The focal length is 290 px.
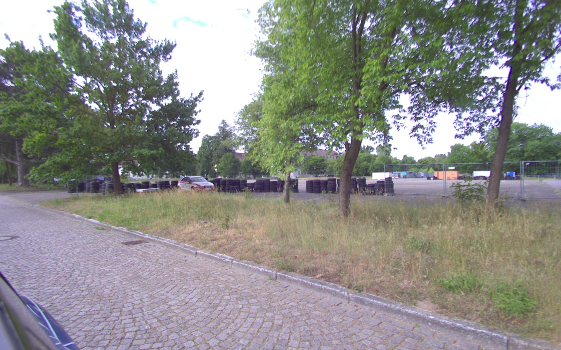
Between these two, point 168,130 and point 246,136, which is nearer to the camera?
point 246,136

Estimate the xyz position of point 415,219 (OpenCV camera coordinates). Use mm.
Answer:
(3349, 1071, 7019)

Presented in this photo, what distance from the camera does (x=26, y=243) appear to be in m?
7.14

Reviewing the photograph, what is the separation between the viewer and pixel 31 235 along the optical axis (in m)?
8.19

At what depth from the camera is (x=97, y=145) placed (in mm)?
16224

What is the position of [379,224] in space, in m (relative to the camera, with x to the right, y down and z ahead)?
(2.52, 1.19, 7.10)

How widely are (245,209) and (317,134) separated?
4794 mm

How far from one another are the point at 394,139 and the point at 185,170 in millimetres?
15257

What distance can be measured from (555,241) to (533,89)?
2.91 m

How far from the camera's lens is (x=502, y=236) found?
5145 millimetres

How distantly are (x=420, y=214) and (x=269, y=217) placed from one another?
12.8ft

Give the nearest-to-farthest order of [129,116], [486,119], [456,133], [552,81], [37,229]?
[552,81] < [486,119] < [456,133] < [37,229] < [129,116]

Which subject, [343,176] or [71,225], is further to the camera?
[71,225]

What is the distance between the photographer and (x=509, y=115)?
642 cm

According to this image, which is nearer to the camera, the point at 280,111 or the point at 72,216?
the point at 280,111

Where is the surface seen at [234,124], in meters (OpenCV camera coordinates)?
(-1.71, -1.96, 11.88)

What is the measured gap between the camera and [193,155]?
70.8 feet

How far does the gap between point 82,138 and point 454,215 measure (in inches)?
747

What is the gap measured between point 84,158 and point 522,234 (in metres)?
21.2

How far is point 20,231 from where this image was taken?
29.4 feet

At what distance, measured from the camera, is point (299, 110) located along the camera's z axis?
6449mm

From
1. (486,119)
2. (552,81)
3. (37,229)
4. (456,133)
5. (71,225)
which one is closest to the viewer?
(552,81)

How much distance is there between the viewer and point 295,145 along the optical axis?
19.1 ft
